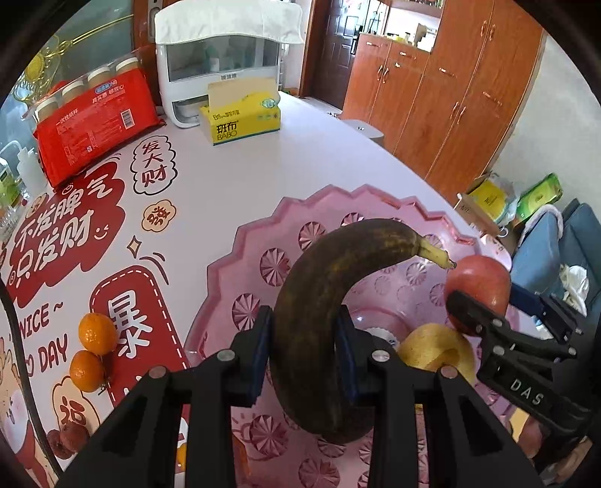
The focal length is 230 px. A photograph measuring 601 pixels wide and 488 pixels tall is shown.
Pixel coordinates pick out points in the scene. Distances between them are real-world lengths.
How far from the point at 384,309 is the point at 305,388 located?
0.140m

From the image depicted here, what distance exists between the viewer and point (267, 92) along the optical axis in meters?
0.349

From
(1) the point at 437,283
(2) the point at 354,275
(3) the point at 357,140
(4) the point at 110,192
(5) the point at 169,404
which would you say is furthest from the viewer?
(3) the point at 357,140

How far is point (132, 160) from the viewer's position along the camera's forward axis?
31.8cm

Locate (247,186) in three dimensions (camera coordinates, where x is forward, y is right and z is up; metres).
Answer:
(0.293, -0.069, 0.091)

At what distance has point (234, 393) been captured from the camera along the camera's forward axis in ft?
0.208

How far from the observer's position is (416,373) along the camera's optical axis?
0.068m

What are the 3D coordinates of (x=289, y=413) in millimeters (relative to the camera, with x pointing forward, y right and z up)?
(96, -5, -79)

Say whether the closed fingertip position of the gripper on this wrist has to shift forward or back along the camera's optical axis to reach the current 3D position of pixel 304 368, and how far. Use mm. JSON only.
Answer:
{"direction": "back", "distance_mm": 35}

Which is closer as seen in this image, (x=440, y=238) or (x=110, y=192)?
(x=440, y=238)

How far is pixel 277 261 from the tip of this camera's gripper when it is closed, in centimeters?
5.7

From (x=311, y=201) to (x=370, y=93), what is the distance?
1.948m

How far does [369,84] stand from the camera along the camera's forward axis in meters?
1.468

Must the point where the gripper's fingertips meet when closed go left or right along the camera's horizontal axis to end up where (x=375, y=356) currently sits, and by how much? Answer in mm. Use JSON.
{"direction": "right", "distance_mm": 28}

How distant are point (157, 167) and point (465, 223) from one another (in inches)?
20.46

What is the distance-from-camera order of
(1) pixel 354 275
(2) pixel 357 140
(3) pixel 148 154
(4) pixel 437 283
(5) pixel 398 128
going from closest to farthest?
(1) pixel 354 275
(4) pixel 437 283
(3) pixel 148 154
(2) pixel 357 140
(5) pixel 398 128

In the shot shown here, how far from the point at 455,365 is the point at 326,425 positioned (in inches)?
4.03

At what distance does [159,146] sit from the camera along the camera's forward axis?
0.346 m

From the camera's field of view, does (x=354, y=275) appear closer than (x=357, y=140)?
Yes

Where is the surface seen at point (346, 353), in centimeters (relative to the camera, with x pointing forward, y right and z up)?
(8.1, 1.8, -3.7)

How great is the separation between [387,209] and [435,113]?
62.76 inches

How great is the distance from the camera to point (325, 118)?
464mm

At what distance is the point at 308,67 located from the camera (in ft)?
7.503

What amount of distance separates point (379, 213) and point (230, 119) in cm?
29.0

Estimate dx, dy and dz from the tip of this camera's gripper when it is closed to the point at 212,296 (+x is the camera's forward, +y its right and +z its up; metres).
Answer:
(0.002, -0.053, 0.009)

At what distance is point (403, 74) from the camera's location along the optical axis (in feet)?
3.885

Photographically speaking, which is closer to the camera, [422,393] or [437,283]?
[422,393]
